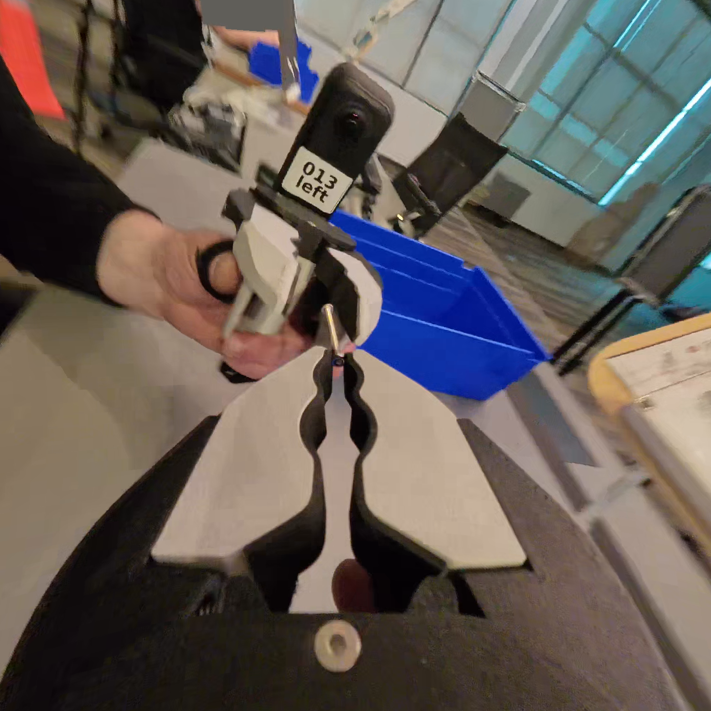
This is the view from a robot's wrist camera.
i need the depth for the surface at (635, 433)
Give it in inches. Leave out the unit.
11.2

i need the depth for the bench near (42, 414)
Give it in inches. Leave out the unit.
9.9

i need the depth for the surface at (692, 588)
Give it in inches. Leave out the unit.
17.7

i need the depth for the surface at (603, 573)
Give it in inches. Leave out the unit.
2.5

